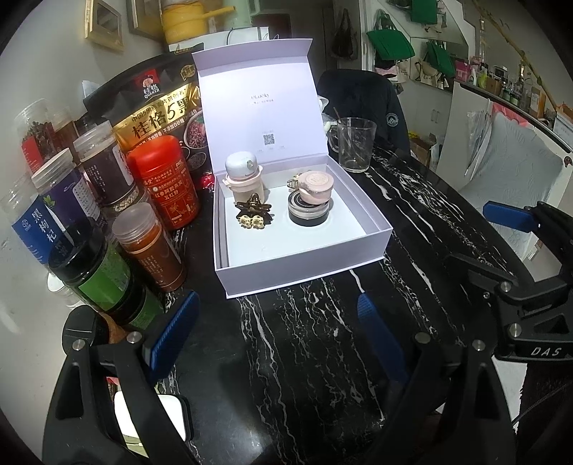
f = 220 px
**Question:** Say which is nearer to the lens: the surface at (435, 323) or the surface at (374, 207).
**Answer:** The surface at (435, 323).

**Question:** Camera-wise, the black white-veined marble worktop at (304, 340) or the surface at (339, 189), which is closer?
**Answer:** The black white-veined marble worktop at (304, 340).

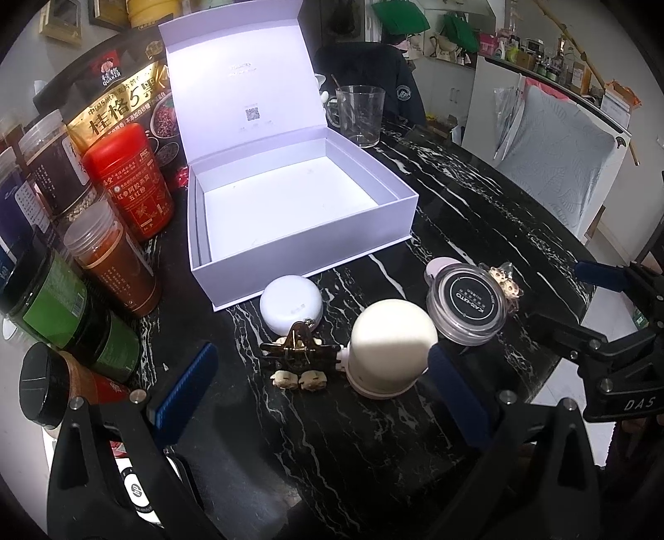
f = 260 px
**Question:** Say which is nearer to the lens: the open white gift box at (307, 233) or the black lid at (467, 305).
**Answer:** The black lid.

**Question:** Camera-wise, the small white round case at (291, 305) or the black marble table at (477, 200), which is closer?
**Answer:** The small white round case.

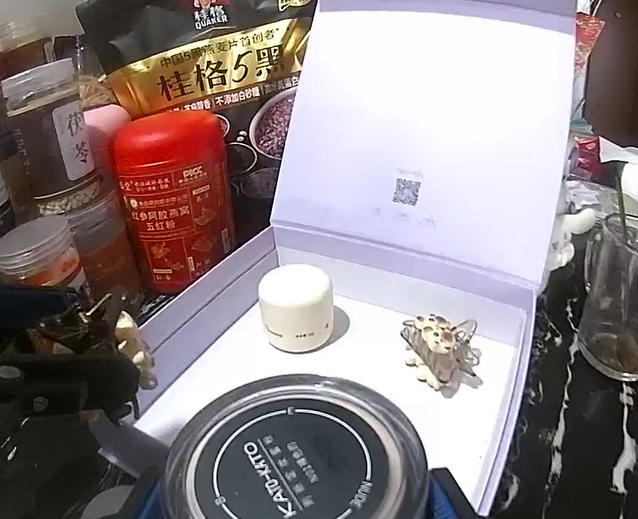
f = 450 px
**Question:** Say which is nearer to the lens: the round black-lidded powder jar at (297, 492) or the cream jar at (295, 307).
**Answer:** The round black-lidded powder jar.

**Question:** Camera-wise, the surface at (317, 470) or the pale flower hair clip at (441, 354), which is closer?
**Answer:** The surface at (317, 470).

